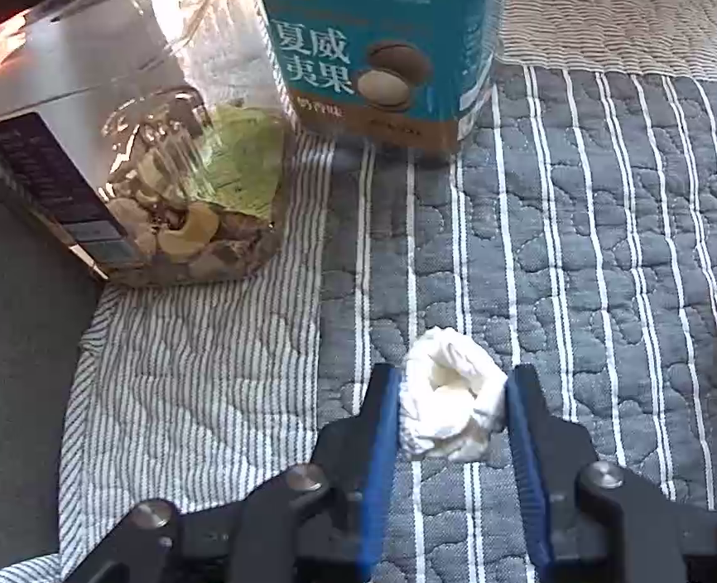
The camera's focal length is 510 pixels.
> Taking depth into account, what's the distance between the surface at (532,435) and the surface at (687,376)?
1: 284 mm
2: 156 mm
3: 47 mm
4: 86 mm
2: 156 mm
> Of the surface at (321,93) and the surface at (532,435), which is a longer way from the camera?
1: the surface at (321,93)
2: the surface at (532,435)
1: the surface at (321,93)
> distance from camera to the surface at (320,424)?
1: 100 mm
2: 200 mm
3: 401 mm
2: 200 mm
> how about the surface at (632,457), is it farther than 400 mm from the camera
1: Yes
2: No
2: No
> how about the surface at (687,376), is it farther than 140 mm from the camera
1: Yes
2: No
1: Yes
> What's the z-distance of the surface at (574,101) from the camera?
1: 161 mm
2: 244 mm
2: 244 mm
